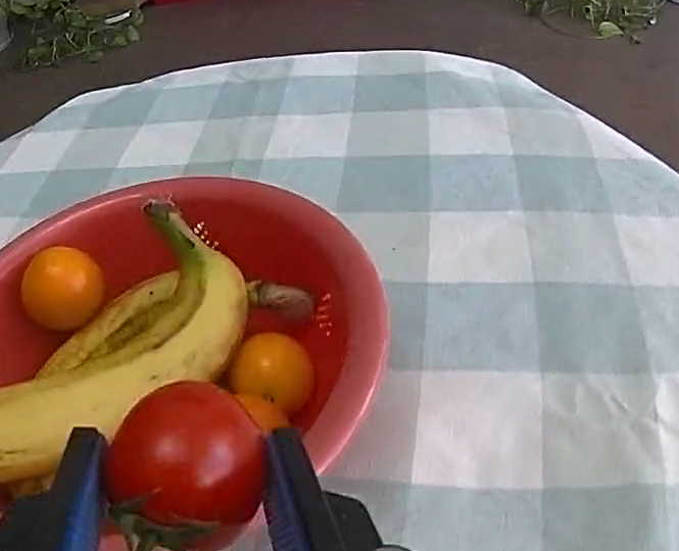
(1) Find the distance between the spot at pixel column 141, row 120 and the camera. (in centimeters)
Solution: Approx. 45.2 cm.
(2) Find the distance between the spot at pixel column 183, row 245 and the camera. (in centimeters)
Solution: Approx. 25.6 cm.
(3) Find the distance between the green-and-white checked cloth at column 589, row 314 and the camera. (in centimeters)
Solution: Approx. 28.1 cm.
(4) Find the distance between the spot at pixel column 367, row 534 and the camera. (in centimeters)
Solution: Approx. 8.7 cm.
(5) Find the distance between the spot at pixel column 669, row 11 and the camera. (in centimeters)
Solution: Approx. 159.5 cm.
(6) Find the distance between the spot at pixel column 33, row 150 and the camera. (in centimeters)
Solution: Approx. 44.4 cm.
